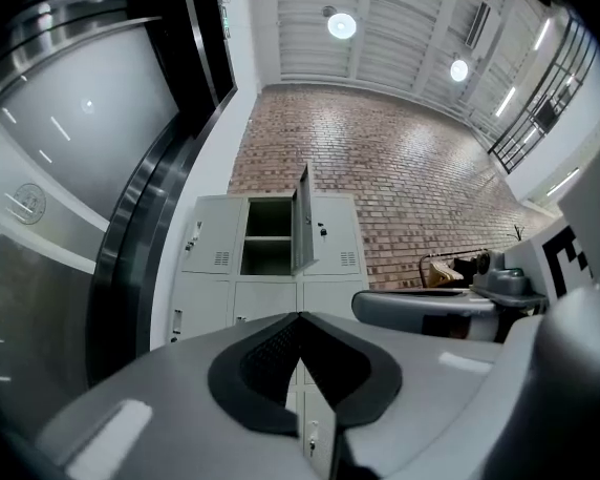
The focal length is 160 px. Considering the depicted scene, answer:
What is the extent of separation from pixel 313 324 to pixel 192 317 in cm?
72.9

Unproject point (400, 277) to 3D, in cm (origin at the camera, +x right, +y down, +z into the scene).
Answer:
(78.5, 29.5, 111.0)

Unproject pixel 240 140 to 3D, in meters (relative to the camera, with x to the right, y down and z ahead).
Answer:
(-0.703, -1.198, 1.642)

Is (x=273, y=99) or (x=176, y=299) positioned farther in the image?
(x=273, y=99)

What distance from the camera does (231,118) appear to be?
1.29 metres

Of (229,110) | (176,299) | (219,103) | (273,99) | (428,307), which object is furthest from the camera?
(273,99)

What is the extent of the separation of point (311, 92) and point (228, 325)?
3642 millimetres

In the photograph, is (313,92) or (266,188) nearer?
(266,188)

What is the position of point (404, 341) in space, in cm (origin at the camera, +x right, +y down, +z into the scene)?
(5.2, 5.1, 6.3)

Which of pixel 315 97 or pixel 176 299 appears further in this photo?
pixel 315 97

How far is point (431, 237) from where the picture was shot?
4.128 feet

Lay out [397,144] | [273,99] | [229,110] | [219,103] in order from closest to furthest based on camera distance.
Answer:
[219,103]
[229,110]
[397,144]
[273,99]

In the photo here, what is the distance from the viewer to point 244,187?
4.541ft

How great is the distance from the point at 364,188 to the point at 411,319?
1557mm

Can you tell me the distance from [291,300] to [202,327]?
1.307 feet

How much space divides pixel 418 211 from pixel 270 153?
1.65m

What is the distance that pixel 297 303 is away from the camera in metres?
0.63

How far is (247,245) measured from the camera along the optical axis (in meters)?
0.77

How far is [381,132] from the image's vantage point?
1.88m

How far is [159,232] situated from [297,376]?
33.01 inches

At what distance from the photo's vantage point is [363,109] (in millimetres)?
2161

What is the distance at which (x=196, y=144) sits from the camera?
789mm

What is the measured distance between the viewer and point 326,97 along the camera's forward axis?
2.29m
